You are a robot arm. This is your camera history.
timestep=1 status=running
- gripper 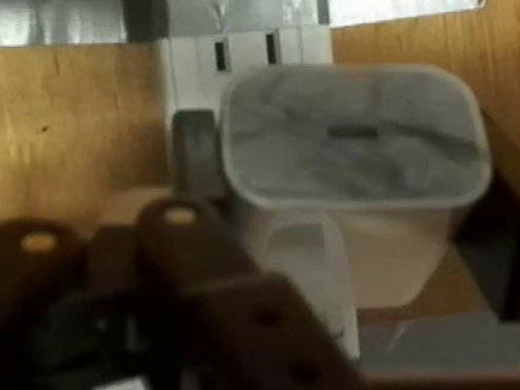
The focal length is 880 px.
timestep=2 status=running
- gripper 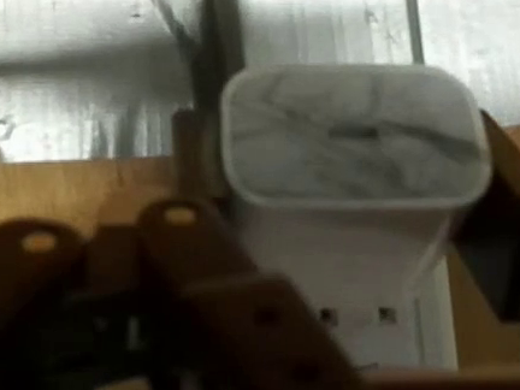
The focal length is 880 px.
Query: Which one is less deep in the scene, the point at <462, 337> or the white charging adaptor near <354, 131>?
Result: white charging adaptor near <354, 131>
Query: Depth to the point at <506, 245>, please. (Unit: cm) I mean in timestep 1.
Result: 14.5
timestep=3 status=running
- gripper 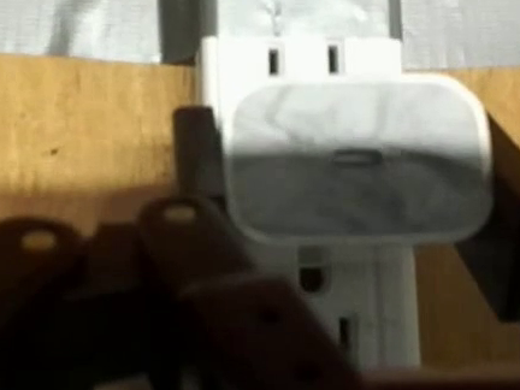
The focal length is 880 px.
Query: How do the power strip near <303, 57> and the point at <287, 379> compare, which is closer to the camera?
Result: point at <287, 379>
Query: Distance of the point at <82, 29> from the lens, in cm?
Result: 21.9
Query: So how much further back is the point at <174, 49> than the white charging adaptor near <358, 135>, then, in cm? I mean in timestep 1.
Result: 8.1
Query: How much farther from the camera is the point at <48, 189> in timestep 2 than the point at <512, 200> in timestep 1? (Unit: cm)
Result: 8.4
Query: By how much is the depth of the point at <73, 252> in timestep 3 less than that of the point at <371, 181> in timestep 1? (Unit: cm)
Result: 2.7
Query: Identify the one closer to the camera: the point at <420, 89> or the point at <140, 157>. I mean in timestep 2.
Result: point at <420, 89>
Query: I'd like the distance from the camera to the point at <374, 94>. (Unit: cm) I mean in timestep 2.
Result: 14.3
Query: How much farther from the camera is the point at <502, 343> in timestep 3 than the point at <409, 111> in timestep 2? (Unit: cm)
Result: 7.9
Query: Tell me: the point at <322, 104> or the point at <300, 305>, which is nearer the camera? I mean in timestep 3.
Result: point at <300, 305>
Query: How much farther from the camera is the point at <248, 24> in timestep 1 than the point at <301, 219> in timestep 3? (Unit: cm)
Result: 9.1
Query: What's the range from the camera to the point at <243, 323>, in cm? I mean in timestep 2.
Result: 9.5
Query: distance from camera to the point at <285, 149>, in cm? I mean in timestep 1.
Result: 14.4
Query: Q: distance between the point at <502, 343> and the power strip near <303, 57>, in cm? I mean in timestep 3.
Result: 8.6
